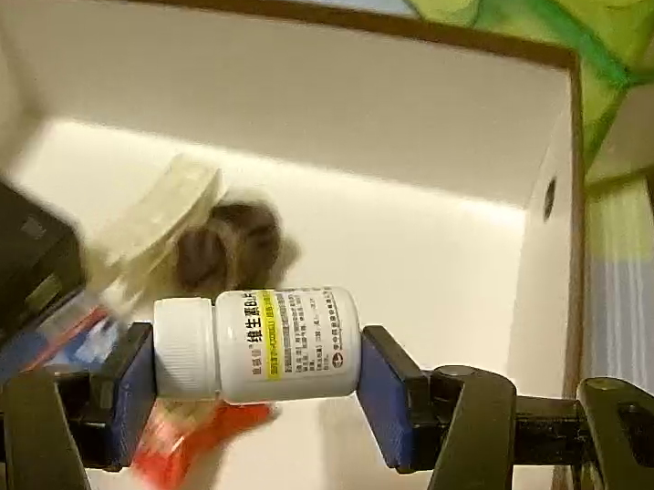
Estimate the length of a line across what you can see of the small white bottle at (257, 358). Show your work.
True span ≈ 2.3 cm
Edge pixels: (255, 291), (259, 401)
Span in pixels = √((259 - 255)² + (401 - 291)²) = 110 px
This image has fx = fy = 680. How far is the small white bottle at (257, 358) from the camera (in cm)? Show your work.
Depth = focal length · true span / span in pixels = 680 · 2.3 / 110 = 14.2 cm
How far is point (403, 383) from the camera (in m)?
0.105
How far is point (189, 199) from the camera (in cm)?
34.6
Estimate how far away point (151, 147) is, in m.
0.433
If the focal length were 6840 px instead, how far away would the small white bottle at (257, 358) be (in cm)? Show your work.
Depth = focal length · true span / span in pixels = 6840 · 2.3 / 110 = 143.0 cm
